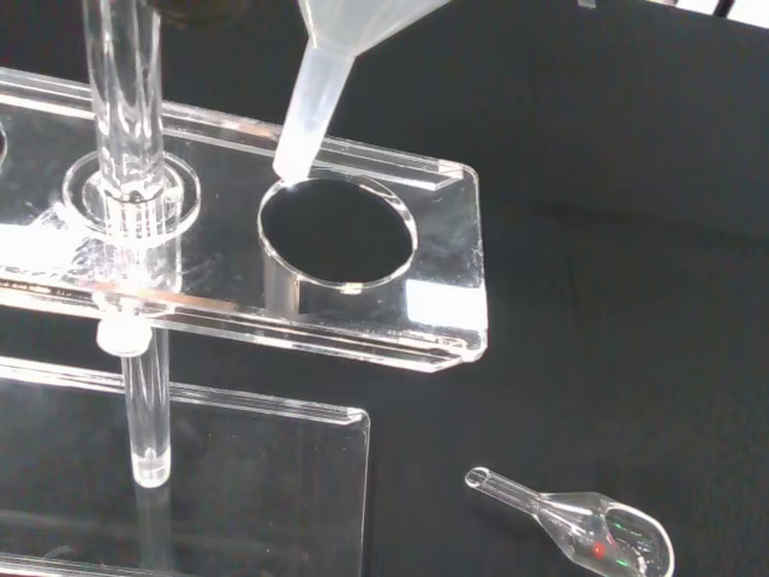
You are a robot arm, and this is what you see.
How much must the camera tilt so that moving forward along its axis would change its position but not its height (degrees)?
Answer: 49 deg.
